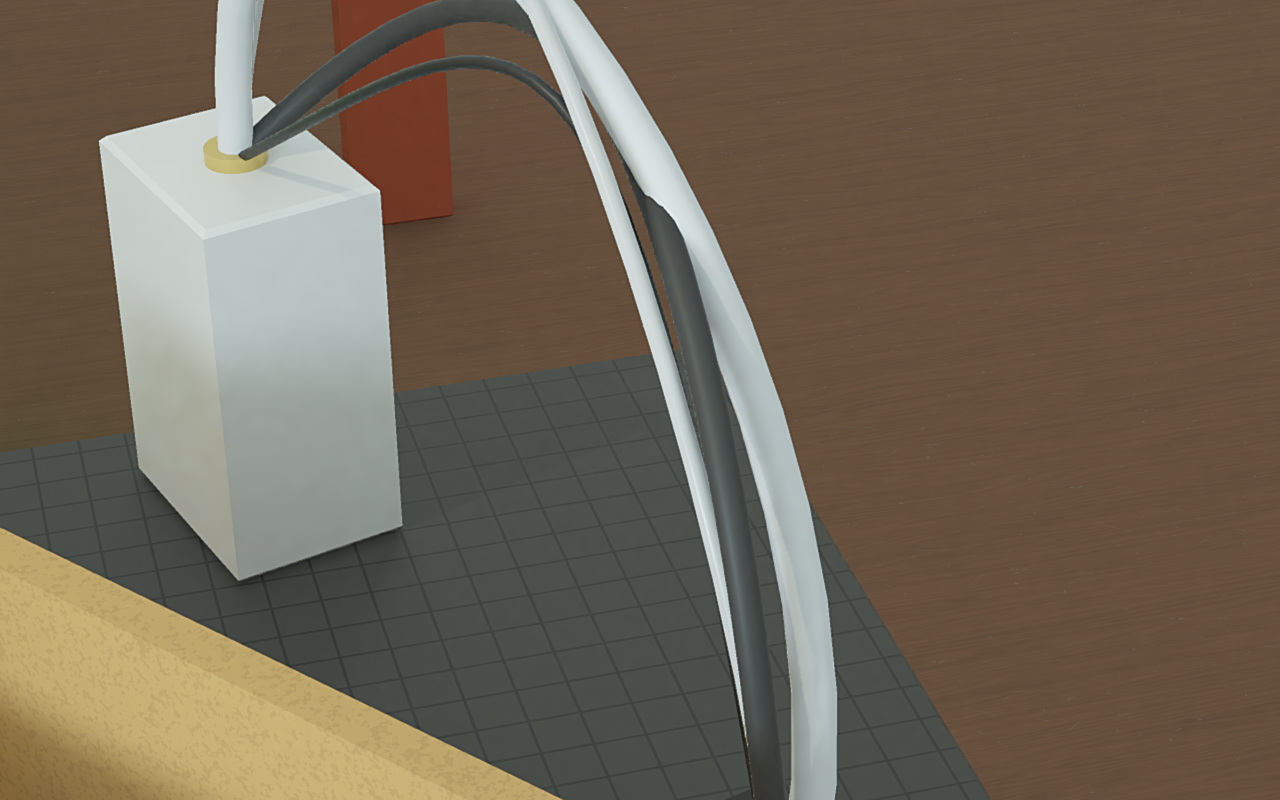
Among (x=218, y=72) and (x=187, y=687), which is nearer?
(x=187, y=687)

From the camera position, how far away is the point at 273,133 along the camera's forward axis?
913mm

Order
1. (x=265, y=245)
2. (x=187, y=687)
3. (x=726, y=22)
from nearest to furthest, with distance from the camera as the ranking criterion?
1. (x=187, y=687)
2. (x=265, y=245)
3. (x=726, y=22)

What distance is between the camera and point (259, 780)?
70.6 centimetres

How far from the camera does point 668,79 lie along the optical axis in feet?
10.61

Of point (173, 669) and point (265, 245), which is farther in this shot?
point (265, 245)

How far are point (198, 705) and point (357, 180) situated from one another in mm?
246

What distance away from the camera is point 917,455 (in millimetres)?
2541

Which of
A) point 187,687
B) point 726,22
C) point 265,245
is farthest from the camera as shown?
point 726,22

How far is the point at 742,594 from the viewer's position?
685 mm

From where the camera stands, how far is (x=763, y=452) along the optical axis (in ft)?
2.31

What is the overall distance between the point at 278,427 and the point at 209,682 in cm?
23.0

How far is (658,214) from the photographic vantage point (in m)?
0.71

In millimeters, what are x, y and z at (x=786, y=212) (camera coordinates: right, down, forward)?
(151, -193, 2949)

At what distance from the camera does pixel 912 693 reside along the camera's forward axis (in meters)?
0.89

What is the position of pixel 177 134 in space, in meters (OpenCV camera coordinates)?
(-0.151, -0.087, 0.937)

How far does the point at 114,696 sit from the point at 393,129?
2.18 m

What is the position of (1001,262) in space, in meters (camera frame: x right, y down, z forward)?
(0.360, -0.137, 2.849)

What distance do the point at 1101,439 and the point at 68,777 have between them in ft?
6.18

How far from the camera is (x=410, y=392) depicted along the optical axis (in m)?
1.05

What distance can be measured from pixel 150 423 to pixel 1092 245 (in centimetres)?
200.6

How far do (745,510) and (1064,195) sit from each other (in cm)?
233.7

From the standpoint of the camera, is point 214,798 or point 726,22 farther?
point 726,22
